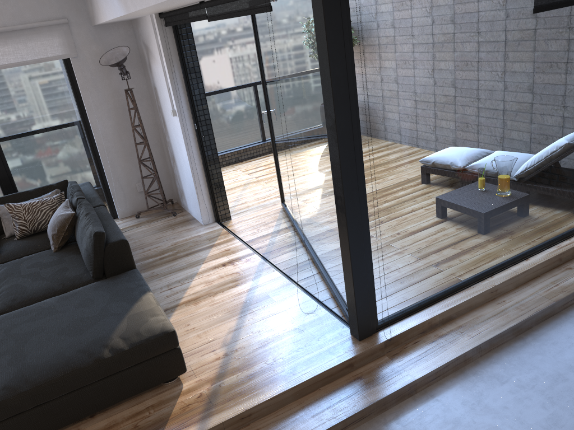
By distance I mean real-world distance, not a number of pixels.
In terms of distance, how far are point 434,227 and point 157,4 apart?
2140mm

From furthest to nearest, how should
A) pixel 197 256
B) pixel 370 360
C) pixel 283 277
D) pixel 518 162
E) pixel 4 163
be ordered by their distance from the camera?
pixel 4 163 → pixel 197 256 → pixel 283 277 → pixel 518 162 → pixel 370 360

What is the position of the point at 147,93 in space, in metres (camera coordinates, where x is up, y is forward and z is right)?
(1.42, 5.48, -1.53)

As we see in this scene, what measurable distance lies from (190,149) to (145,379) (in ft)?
8.53

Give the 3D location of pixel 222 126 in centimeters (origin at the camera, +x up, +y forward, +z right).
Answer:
(138, 716, -93)

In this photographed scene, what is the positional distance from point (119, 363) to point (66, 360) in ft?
0.90

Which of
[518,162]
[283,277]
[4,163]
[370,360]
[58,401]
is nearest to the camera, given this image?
[58,401]

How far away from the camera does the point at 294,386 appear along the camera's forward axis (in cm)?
276

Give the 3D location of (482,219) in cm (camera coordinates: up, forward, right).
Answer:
(2, 332, 131)

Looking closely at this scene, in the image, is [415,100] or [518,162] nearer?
[415,100]

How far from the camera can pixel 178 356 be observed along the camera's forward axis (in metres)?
2.89

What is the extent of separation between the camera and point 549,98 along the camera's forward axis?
3.29 meters

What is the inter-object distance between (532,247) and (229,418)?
2.52 meters

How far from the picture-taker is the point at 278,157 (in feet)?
16.4

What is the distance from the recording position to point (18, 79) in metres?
4.94

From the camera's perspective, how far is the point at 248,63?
1621 inches

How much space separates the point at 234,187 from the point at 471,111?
3738mm

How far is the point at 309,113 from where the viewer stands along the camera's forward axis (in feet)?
10.4

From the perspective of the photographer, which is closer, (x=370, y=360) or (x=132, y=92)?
(x=370, y=360)

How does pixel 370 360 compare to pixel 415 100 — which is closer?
pixel 415 100

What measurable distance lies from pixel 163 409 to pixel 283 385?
674 mm

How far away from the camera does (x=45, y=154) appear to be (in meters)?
5.24

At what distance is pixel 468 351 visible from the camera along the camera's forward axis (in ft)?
9.74
